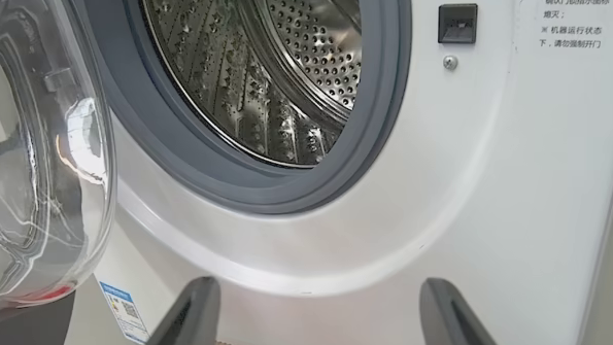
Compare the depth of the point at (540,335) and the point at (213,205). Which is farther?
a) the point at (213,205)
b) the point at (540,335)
a) the point at (213,205)
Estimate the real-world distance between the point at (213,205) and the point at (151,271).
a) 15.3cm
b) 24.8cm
a) 15.3cm
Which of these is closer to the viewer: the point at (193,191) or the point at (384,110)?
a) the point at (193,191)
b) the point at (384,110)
b) the point at (384,110)
